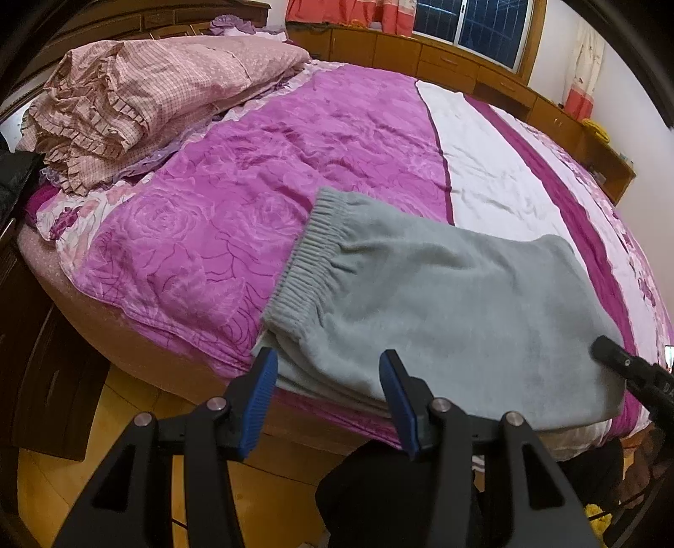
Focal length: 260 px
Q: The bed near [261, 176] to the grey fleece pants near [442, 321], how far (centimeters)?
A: Looks like 25.3 centimeters.
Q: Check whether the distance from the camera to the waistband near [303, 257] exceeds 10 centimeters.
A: yes
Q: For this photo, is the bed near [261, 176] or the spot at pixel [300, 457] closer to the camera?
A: That would be the bed near [261, 176].
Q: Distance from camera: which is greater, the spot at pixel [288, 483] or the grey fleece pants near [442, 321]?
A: Looks like the spot at pixel [288, 483].
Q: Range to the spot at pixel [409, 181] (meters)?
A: 0.321 meters.
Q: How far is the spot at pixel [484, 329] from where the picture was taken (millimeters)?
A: Roughly 184 millimeters.
